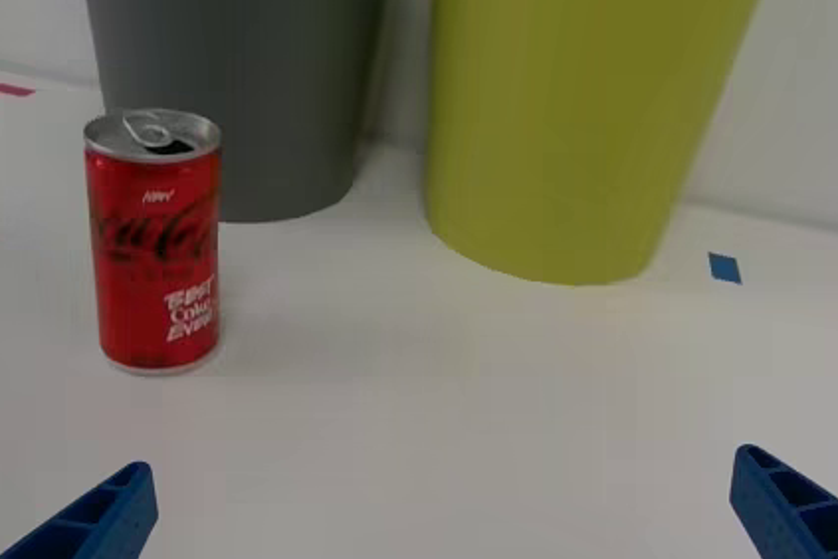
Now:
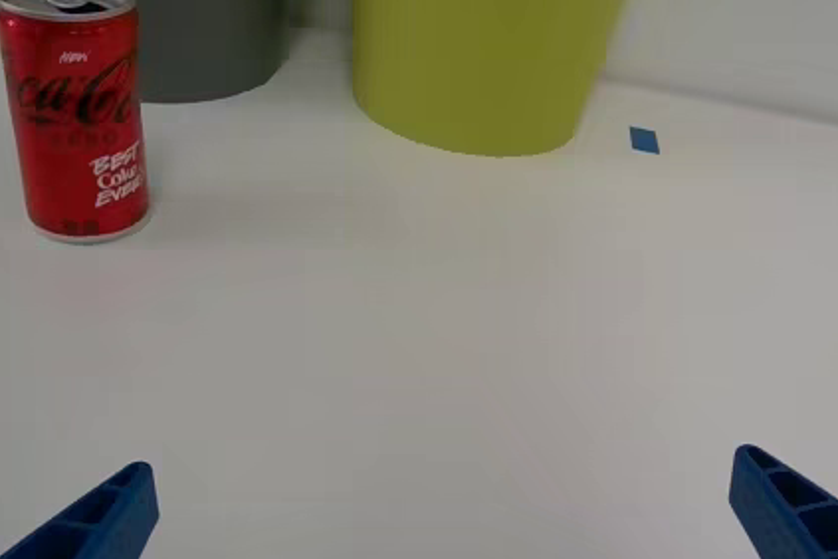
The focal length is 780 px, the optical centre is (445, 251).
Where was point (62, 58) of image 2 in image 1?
[145, 197]
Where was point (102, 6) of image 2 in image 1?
[187, 145]
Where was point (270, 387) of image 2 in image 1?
[333, 546]
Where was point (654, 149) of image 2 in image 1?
[735, 277]
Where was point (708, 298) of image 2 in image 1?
[801, 451]
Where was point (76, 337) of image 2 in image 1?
hidden
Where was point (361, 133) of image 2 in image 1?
[433, 258]
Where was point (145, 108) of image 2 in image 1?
[222, 230]
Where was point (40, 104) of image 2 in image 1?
[121, 240]
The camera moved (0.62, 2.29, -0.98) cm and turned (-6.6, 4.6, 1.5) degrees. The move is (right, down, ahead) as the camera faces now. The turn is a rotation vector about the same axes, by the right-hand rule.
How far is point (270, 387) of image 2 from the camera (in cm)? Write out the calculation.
In image 1: (333, 546)
Lens distortion: small
Corrected for the turn = (333, 546) rotated by (6.6, -4.6, -1.5) degrees = (280, 454)
Disparity in y = 454 - 387 = 67 px
Pixels from centre = 454 - 251 = 203 px
Depth = (focal length * move down - pixels from centre * move ahead) / disparity = (780 * 2.29 - 203 * (-0.98)) / 67 = (1786.2 - (-198.94)) / 67 = 1985.14 / 67 = 29.6 cm
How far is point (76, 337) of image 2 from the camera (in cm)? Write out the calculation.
In image 1: hidden, so can't triangulate
Depth ≈ 29.7 cm
